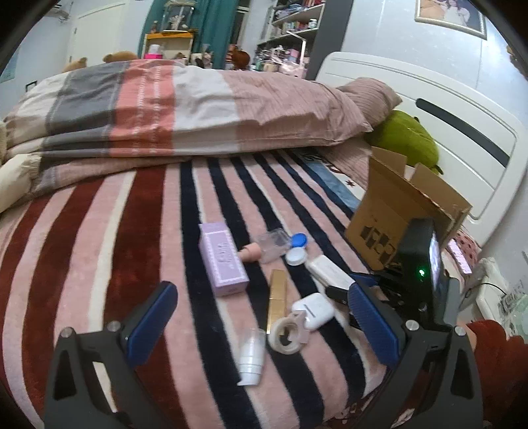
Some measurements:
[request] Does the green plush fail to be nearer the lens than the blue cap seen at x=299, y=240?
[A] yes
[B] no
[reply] [A] yes
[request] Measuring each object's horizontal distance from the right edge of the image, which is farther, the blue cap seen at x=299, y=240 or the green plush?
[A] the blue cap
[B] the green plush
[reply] [A] the blue cap
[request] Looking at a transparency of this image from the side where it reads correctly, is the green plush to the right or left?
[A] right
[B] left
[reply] [A] right
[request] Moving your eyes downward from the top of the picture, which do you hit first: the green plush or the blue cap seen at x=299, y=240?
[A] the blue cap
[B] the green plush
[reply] [B] the green plush
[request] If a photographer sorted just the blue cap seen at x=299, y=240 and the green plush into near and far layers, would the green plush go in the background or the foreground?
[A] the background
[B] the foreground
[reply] [A] the background
